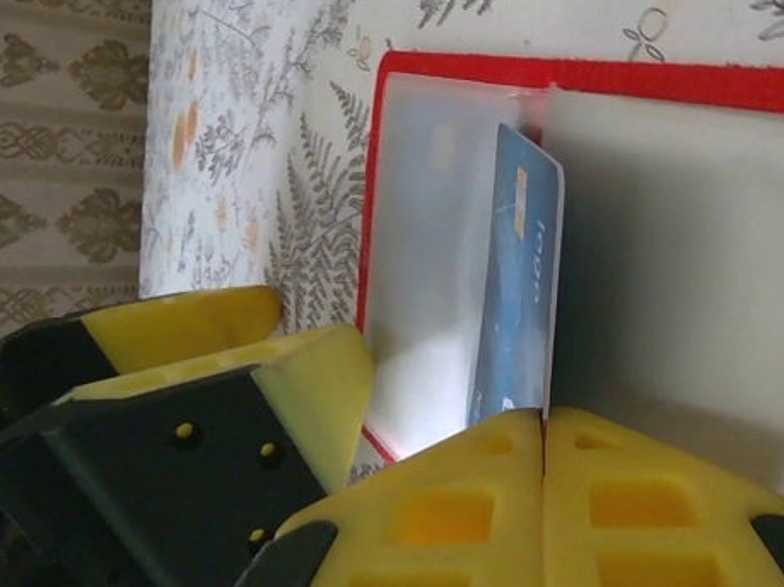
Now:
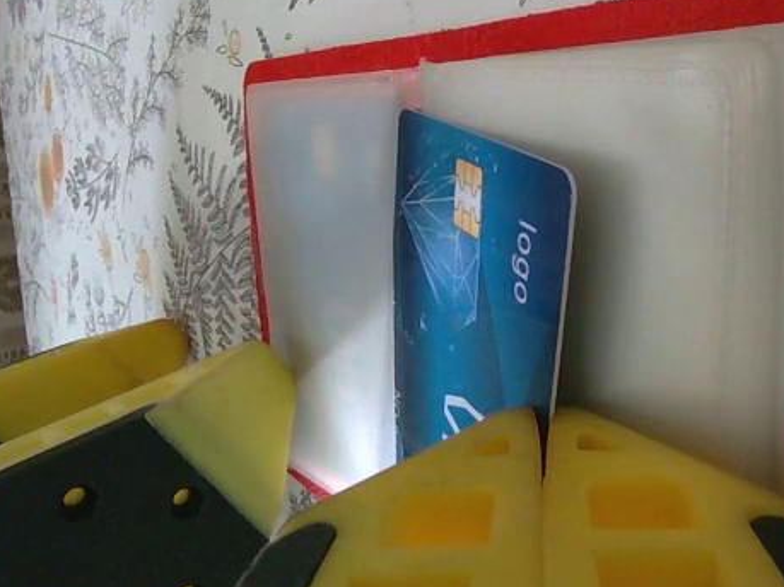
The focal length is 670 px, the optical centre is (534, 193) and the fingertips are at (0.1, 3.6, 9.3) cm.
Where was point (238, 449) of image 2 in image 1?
[318, 417]
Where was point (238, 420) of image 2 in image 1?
[321, 391]
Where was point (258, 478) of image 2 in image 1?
[332, 446]
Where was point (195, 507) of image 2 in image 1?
[278, 461]
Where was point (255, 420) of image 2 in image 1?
[337, 394]
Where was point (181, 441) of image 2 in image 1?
[276, 400]
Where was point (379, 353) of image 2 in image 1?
[460, 344]
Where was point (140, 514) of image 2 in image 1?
[234, 457]
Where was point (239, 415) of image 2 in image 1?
[323, 387]
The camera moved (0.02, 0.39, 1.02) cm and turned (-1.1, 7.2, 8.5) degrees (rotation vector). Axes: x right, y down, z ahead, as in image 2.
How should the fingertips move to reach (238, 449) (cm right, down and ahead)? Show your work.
In image 1: (318, 417)
Lens distortion: small
With the camera's turn undone = (318, 417) rotated by (1.1, -7.2, -8.5) degrees = (260, 450)
Parallax in x = 260 - 238 = 22 px
Pixels from centre = 260 - 534 = -274 px
Depth = (focal length * move right - pixels from centre * move ahead) / parallax = (670 * 0.02 - (-274) * 1.02) / 22 = (13.4 - (-279.48)) / 22 = 292.88 / 22 = 13.3 cm
Right of the camera = (x - centre x) * depth / focal length = (238 - 534) * 13.3 / 670 = -5.9 cm
Down from the camera = (y - centre y) * depth / focal length = (449 - 193) * 13.3 / 670 = 5.1 cm
Offset = (right, down, depth) - fingertips = (-5.9, 5.1, 13.3) - (0.1, 3.6, 9.3) = (-6.0, 1.5, 4.0) cm
Between the fingers? no
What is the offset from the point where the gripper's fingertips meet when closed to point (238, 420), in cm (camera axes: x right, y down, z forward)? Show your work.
In image 1: (321, 391)
Lens distortion: small
With the camera's turn undone = (321, 391) rotated by (1.1, -7.2, -8.5) degrees = (259, 423)
Parallax in x = 259 - 238 = 21 px
Pixels from centre = 259 - 534 = -275 px
Depth = (focal length * move right - pixels from centre * move ahead) / parallax = (670 * 0.02 - (-275) * 1.02) / 21 = (13.4 - (-280.5)) / 21 = 293.9 / 21 = 14.0 cm
Right of the camera = (x - centre x) * depth / focal length = (238 - 534) * 14.0 / 670 = -6.2 cm
Down from the camera = (y - centre y) * depth / focal length = (420 - 193) * 14.0 / 670 = 4.7 cm
Offset = (right, down, depth) - fingertips = (-6.2, 4.7, 14.0) - (0.1, 3.6, 9.3) = (-6.3, 1.1, 4.7) cm
Between the fingers? no
